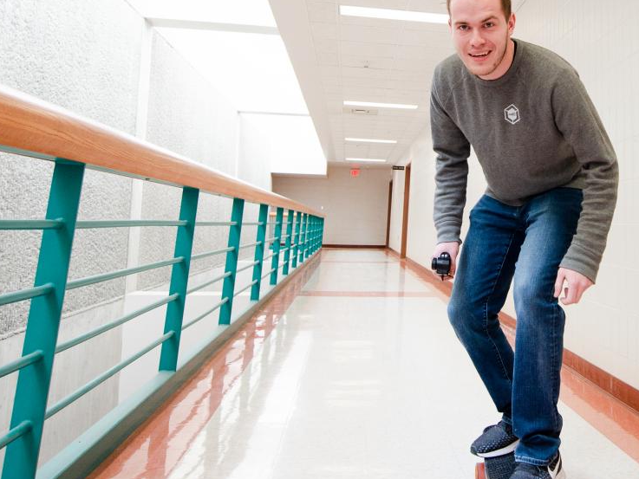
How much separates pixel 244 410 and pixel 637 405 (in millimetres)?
1576

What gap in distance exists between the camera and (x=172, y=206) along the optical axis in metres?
5.45

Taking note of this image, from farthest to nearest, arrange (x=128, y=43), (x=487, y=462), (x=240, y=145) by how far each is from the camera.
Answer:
1. (x=240, y=145)
2. (x=128, y=43)
3. (x=487, y=462)

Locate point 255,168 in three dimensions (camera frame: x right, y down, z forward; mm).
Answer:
(-1354, -1522, 10274)

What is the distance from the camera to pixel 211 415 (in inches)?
67.0

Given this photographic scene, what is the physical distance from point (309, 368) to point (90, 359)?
2352 millimetres

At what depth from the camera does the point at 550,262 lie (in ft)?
3.91

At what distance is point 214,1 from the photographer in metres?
4.68

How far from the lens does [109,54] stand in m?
3.88

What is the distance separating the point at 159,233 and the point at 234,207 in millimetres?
2713

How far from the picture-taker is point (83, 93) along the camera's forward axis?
138 inches

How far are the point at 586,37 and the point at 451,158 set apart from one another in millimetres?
1742

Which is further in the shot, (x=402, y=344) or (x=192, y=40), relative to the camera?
(x=192, y=40)

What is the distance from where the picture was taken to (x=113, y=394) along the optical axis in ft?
13.5

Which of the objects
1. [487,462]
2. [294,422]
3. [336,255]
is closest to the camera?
[487,462]

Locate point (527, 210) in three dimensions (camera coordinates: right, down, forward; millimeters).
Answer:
(552, -84, 1348)

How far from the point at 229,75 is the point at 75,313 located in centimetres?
496

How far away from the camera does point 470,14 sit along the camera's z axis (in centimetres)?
115

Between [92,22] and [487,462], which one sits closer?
[487,462]

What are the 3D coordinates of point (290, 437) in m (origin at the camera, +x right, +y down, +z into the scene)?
(-0.09, 0.60, 1.59)

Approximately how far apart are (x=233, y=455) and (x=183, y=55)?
5.26 meters

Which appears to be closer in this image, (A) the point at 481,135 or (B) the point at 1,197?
(A) the point at 481,135

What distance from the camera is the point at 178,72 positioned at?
18.0 feet
